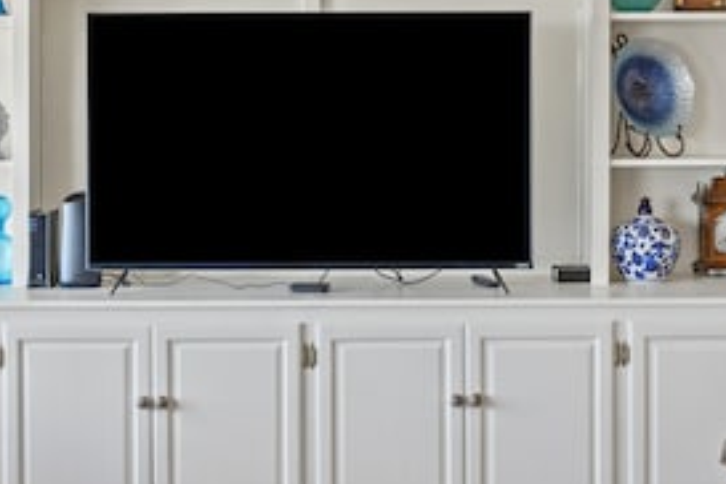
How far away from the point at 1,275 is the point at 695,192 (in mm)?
2086

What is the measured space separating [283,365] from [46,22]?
52.2 inches

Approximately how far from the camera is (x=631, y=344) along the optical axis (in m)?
3.80

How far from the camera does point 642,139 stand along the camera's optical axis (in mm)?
4288

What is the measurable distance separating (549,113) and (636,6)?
0.42m

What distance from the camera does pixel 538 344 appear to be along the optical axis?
3795 mm

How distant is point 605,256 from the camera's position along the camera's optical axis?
403 cm

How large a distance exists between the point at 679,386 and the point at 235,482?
3.96ft

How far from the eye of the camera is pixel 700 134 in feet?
14.2

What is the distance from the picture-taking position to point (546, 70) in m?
4.27

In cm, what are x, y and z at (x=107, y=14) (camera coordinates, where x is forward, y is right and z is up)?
(390, -71, 63)

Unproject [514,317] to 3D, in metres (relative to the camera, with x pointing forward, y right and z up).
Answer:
(3.79, 0.40, -0.20)

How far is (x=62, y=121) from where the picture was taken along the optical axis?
4.28 m

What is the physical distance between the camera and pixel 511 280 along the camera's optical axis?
13.6 feet

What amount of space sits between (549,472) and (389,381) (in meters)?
0.49

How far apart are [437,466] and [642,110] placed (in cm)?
125

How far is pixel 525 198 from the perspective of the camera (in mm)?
3914

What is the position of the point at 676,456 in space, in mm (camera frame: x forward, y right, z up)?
(3833, 833, -566)
